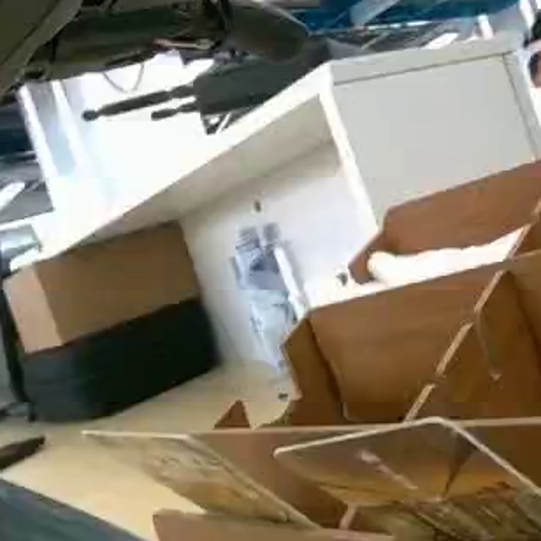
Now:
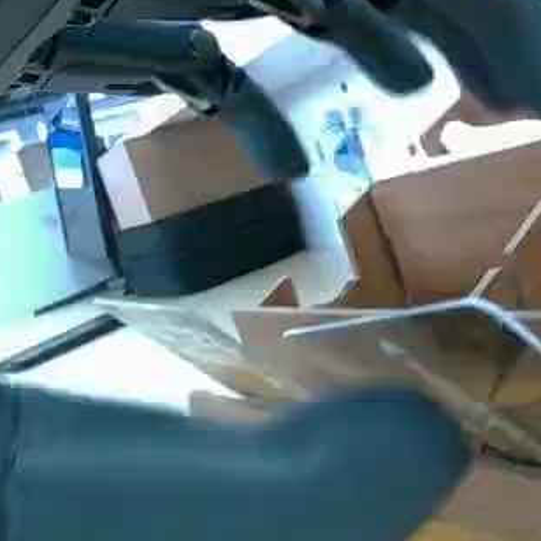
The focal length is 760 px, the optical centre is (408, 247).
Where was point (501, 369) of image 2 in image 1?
[453, 468]
